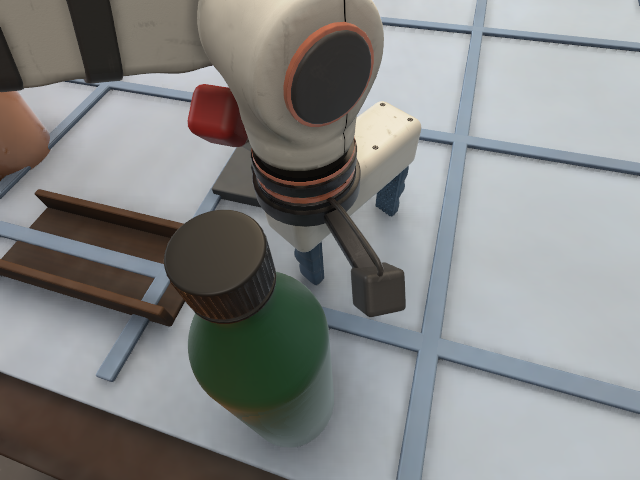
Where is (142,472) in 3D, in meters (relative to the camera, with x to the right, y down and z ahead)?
(-0.129, 0.169, 0.275)

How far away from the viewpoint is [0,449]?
28.8 cm

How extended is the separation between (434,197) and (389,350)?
6.80 inches

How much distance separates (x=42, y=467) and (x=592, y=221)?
0.515 meters

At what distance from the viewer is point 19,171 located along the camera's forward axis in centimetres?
44.1

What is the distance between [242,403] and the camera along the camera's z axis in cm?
15.6

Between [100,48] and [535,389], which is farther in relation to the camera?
[535,389]

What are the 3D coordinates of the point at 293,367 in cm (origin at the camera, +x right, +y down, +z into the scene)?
(-1.1, 5.2, 15.4)

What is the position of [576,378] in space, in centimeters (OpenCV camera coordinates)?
(19.2, 10.4, 28.4)

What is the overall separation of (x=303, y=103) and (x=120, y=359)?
0.267 meters

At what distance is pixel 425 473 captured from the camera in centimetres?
26.0

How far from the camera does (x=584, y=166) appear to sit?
1.342 ft

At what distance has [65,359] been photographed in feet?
1.041

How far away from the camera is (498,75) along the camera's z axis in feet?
1.676

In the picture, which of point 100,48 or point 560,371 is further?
point 560,371

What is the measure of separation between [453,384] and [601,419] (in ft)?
0.340

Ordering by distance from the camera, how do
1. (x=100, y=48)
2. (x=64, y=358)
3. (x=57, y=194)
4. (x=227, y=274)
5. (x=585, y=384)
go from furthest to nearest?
(x=57, y=194)
(x=64, y=358)
(x=585, y=384)
(x=100, y=48)
(x=227, y=274)

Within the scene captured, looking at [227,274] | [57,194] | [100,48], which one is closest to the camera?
[227,274]

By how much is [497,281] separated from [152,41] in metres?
0.315

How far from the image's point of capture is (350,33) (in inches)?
5.74

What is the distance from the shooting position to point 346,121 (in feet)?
0.608

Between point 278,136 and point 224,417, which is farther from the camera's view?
point 224,417

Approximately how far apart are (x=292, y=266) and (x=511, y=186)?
0.807ft
